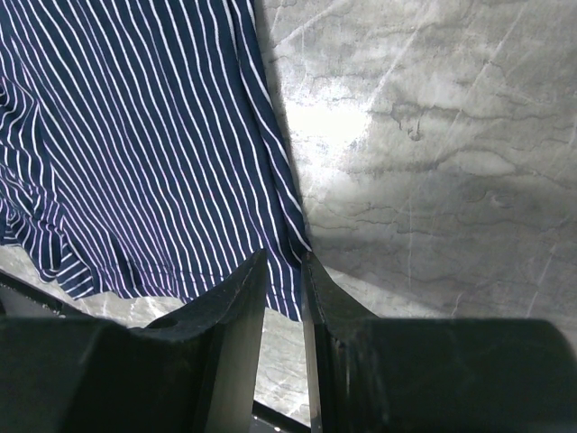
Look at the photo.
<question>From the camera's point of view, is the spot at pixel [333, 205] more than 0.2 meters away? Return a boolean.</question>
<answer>false</answer>
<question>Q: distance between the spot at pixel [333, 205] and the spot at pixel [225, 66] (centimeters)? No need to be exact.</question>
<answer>7 centimeters</answer>
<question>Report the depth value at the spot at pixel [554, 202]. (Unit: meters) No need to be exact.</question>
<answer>0.10 meters</answer>
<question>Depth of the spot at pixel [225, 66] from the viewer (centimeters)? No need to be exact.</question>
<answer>13 centimeters</answer>
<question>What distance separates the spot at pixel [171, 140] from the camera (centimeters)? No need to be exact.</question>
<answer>16 centimeters</answer>
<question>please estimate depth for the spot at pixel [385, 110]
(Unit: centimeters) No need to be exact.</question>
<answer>11 centimeters</answer>
